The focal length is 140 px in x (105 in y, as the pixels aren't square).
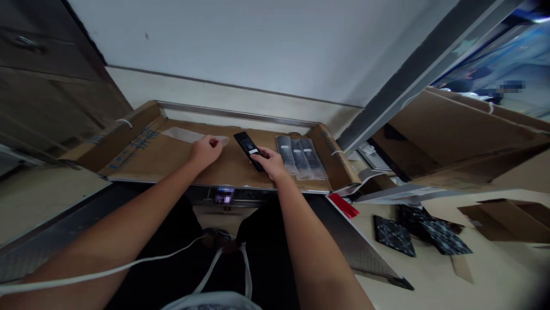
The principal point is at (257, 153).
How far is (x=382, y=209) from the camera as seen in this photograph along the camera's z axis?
120.3 cm

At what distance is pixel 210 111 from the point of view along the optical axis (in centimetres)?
49.4

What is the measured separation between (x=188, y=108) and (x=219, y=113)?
0.11 m

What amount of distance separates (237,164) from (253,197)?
308mm

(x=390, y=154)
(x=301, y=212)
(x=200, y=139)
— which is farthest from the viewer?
(x=390, y=154)

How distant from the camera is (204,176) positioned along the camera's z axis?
379mm

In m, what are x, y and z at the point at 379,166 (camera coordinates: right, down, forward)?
(0.434, 0.061, 0.481)

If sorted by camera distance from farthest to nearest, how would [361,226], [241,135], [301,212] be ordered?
[361,226] → [241,135] → [301,212]

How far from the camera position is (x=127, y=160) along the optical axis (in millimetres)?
357

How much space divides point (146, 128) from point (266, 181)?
435 millimetres

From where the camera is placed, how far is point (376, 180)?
1120 mm

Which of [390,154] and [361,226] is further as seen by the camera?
[361,226]

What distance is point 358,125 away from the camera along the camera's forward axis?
1.310 ft

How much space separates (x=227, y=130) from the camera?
0.57 meters

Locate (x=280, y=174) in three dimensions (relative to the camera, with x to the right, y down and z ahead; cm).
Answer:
(6.1, 7.1, 34.4)

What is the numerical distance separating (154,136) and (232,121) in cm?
27.0

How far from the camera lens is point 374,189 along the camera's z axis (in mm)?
1146

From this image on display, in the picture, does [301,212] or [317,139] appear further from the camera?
[317,139]

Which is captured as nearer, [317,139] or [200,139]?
[200,139]

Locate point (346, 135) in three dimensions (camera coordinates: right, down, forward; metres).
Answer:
(0.293, -0.079, 0.443)

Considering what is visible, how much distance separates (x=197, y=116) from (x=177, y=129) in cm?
11.0

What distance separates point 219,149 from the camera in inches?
15.35

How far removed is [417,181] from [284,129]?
483mm
